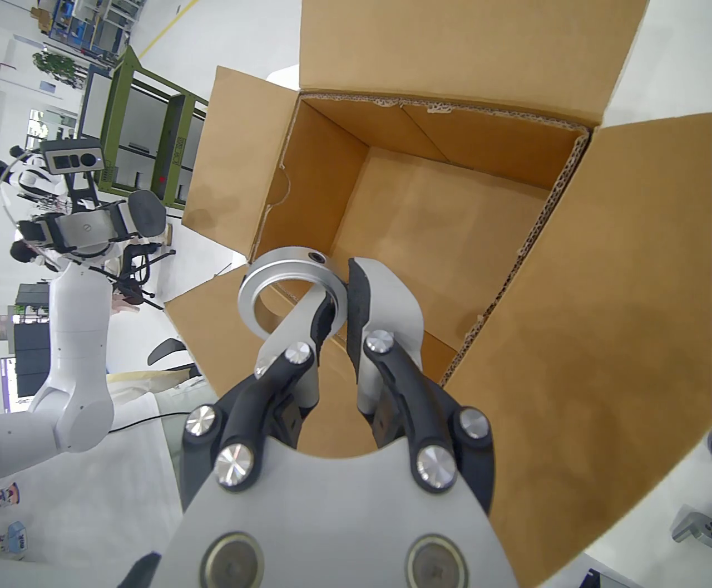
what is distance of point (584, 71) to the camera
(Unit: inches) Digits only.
5.4
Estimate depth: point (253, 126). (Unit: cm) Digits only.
33.9
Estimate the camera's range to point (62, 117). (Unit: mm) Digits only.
3790
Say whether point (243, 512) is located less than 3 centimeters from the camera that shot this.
no
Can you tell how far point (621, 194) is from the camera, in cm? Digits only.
12.3
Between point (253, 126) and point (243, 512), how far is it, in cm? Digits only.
39.4
